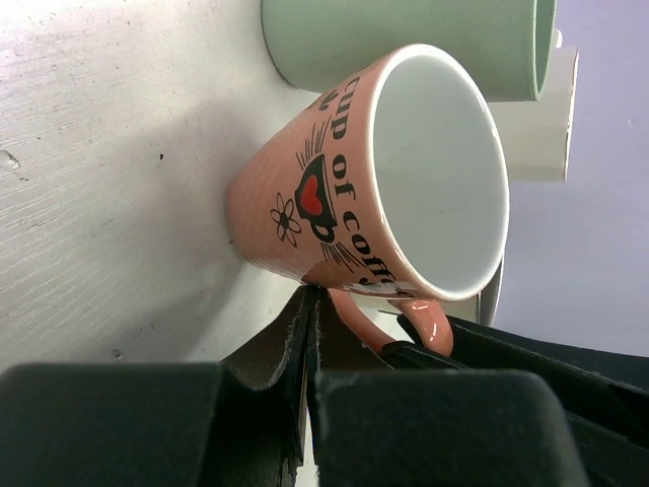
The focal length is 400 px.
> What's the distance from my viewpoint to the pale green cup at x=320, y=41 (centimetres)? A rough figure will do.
Estimated at 15 centimetres.
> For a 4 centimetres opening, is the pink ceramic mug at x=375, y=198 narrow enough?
no
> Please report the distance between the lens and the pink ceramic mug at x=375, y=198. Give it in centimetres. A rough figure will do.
I'd estimate 8 centimetres.
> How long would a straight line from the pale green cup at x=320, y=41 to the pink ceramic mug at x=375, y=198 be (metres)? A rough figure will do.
That's roughly 0.09 metres.
